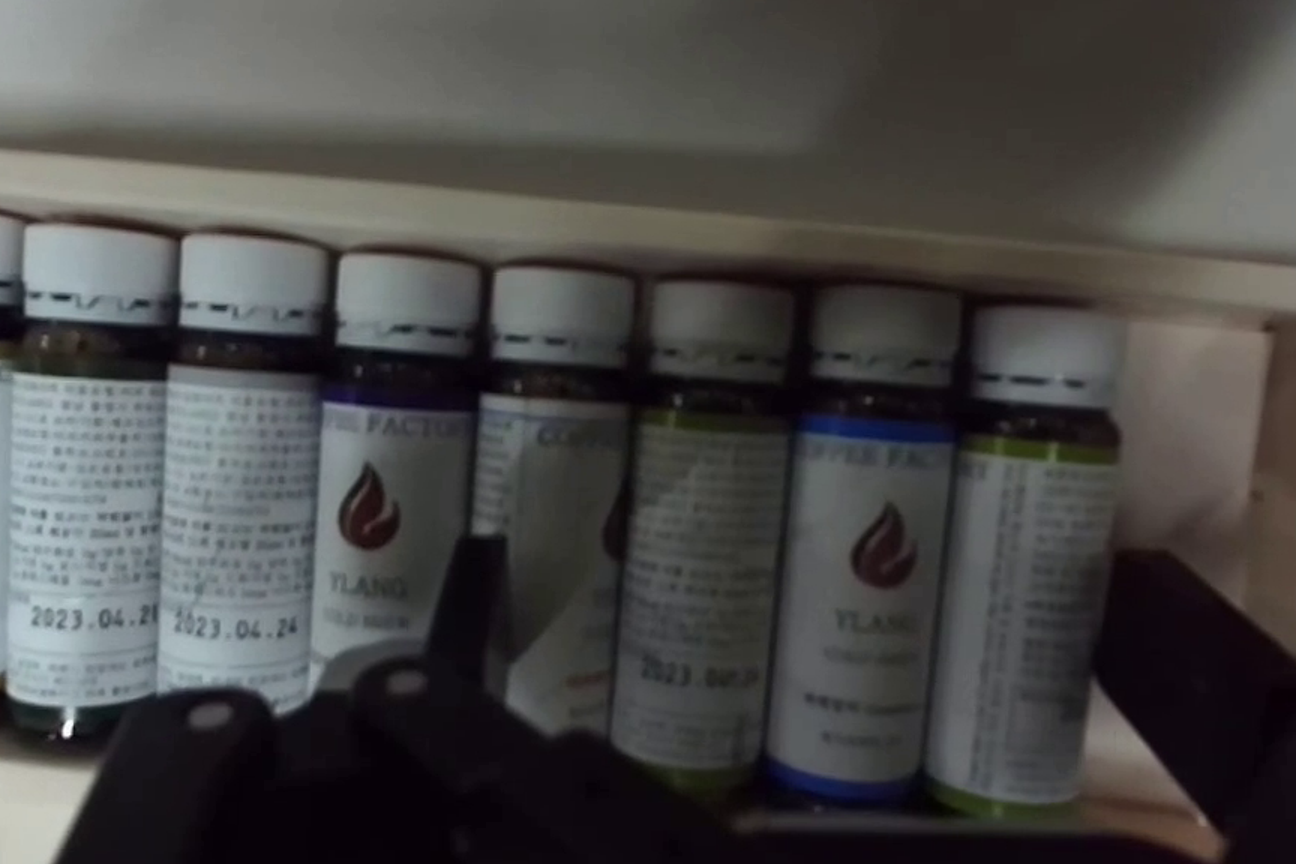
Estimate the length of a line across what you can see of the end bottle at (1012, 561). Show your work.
Physical size ≈ 2.2 cm
Edges: (948, 554), (1109, 572)
Size in pixels = sqrt((1109 - 948)^2 + (572 - 554)^2) = 162 px
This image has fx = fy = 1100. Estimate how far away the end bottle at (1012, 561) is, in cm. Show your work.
Distance from the camera = focal length * physical size / size in pixels = 1100 * 2.2 / 162 = 14.9 cm
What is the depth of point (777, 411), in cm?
15.8
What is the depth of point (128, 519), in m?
0.165
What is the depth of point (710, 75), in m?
0.176
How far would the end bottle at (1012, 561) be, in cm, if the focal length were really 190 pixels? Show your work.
Distance from the camera = focal length * physical size / size in pixels = 190 * 2.2 / 162 = 2.6 cm
